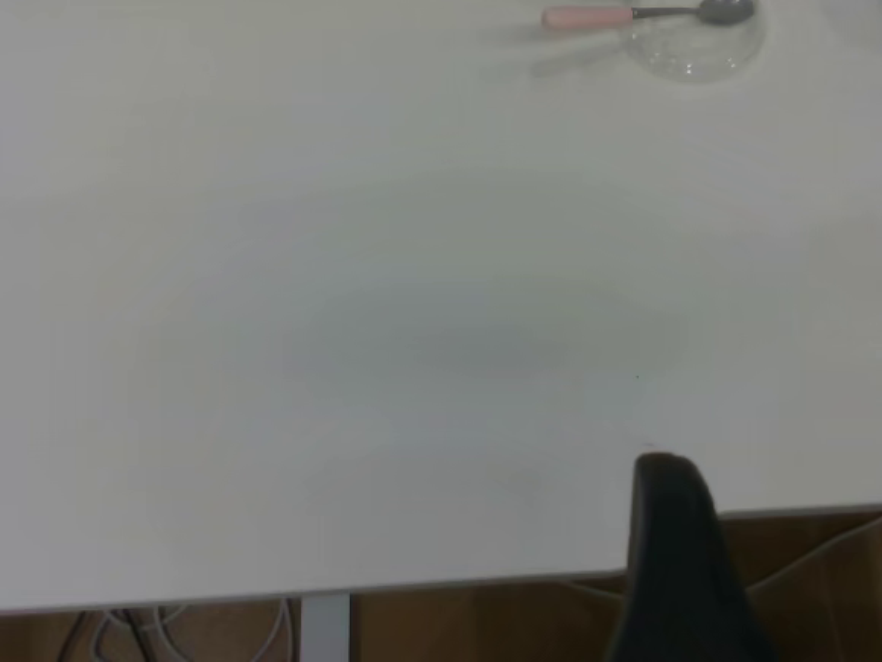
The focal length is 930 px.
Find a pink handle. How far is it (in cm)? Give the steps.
Pixel: (555, 19)
Opposite edges: (542, 18), (631, 18)
Size in pixels = 631 - 542 = 89 px
Actual size ≈ 5.5 cm
Distance = focal length · actual size / size in pixels = 930 · 5.5 / 89 = 57.5 cm
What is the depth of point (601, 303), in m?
0.503
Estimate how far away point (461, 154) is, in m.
0.543
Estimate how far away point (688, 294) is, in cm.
50.5
